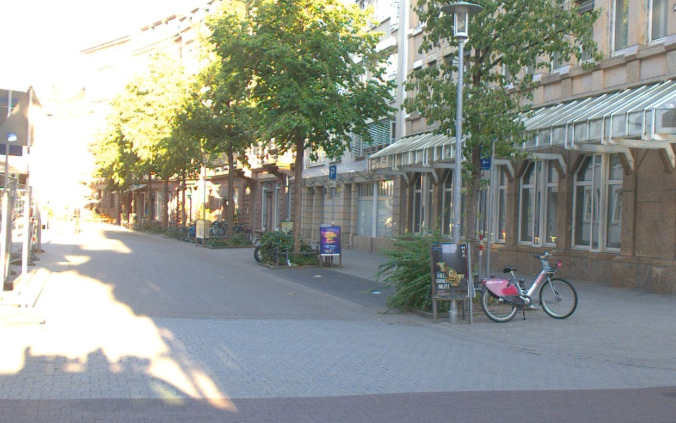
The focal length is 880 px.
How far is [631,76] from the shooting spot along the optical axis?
772 inches

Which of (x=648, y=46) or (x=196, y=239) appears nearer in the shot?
(x=648, y=46)

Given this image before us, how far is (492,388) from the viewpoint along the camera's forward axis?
27.1ft

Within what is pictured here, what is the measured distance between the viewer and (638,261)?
19.2 meters

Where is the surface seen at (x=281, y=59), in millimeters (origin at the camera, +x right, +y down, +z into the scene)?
(-1922, -4952, 30239)

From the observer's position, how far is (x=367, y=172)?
3863 centimetres

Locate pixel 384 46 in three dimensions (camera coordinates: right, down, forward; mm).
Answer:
(1928, -6468, 36197)

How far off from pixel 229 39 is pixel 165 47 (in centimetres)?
2847

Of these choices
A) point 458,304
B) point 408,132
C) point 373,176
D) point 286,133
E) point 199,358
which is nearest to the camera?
point 199,358

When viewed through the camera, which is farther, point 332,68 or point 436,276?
point 332,68

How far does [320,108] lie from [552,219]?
8.26 metres

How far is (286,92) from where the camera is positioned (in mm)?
27107

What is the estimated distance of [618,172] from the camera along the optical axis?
68.5 ft

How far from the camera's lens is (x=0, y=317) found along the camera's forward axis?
39.0 ft

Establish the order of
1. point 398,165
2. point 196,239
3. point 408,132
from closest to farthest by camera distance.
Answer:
point 398,165, point 408,132, point 196,239

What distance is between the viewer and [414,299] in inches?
648

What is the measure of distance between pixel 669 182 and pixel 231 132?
27.4m

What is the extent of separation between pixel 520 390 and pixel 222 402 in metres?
2.80

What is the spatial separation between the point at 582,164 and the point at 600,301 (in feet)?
20.4

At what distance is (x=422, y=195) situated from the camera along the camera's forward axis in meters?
32.4

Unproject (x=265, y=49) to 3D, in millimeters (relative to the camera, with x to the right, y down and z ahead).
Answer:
(-2281, -4839, 27801)

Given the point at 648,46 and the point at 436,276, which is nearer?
the point at 436,276

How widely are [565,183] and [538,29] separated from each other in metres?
7.59
